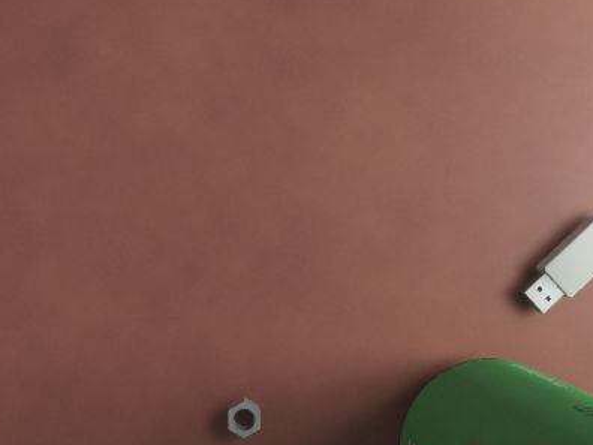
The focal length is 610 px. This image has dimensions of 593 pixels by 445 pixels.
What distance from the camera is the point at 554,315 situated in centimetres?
26.4

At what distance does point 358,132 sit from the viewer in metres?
0.254

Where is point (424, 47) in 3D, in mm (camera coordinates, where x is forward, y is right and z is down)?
(258, 52, -72)

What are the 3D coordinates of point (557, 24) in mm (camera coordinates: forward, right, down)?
(265, 107, -81)

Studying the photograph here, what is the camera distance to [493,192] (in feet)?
0.856

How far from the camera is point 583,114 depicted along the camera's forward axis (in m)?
0.266

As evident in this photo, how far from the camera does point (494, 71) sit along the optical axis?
0.859ft

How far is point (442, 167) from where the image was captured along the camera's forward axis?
0.258m

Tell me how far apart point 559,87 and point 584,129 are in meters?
0.020

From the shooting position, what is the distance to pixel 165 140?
0.244 metres

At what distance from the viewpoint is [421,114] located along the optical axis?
0.845 ft

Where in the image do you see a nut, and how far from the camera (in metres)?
[247,427], 0.243 metres

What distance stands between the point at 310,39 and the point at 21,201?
0.134m

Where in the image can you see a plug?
[574,261]
